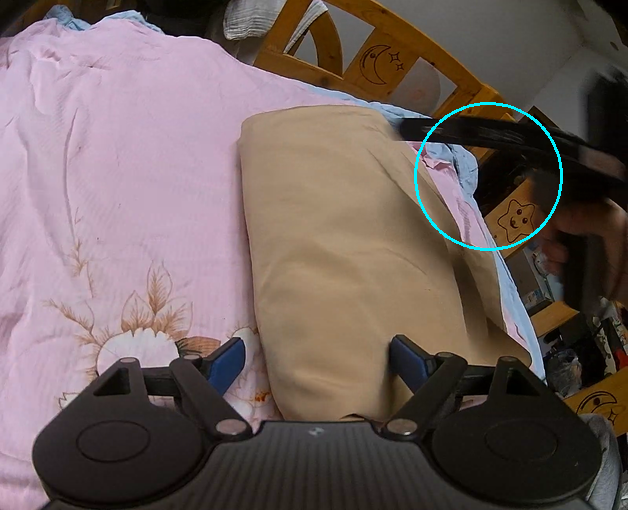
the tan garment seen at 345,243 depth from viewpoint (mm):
167
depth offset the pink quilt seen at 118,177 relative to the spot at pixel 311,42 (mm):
-658
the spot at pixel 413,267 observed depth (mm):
177
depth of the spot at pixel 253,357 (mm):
181
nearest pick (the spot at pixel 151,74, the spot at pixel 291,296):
spot at pixel 291,296
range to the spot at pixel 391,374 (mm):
137
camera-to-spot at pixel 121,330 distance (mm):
142
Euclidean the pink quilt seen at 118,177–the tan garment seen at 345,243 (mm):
193
